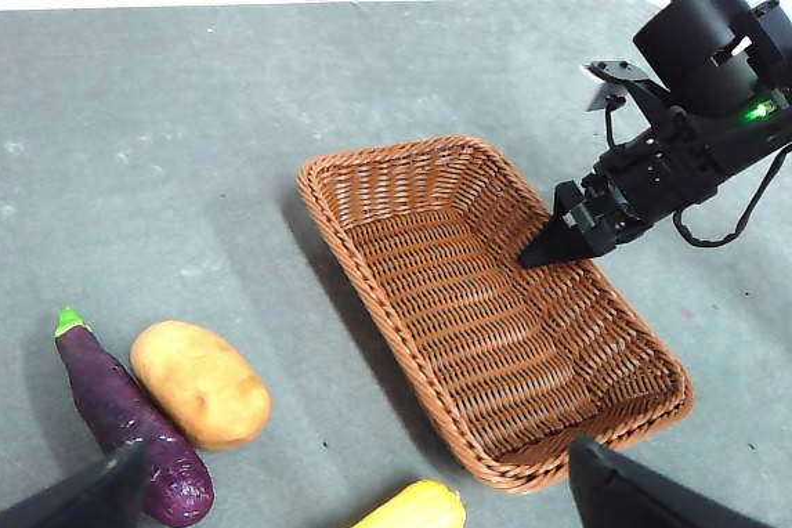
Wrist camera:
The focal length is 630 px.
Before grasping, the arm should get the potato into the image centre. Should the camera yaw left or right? Left.
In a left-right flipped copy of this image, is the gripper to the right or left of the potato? Left.
